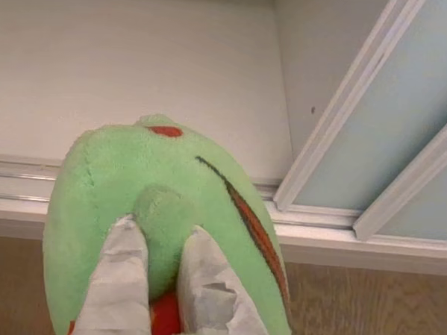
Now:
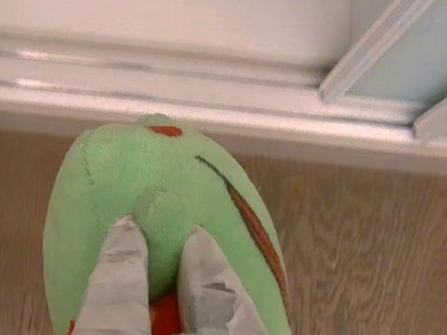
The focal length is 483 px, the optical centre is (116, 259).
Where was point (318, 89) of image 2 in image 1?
[272, 200]
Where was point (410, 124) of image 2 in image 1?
[350, 227]
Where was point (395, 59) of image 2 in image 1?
[325, 174]
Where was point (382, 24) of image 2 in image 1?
[308, 148]
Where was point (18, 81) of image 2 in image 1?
[28, 197]
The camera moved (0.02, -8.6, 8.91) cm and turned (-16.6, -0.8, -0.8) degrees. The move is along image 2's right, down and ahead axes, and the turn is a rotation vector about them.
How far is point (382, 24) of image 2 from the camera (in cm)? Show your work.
Same point in image 1: (308, 148)
Lens distortion: small
Corrected for the turn = (308, 148) rotated by (16.6, 0.8, 0.8) degrees = (342, -13)
Shift in x = 342 - 382 = -40 px
Pixels from centre = 342 - 116 = 226 px
Depth = (focal length * move right - pixels from centre * move ahead) / shift = (483 * 0.02 - 226 * 8.91) / (-40) = (9.66 - 2013.66) / (-40) = -2004 / (-40) = 50.1 cm
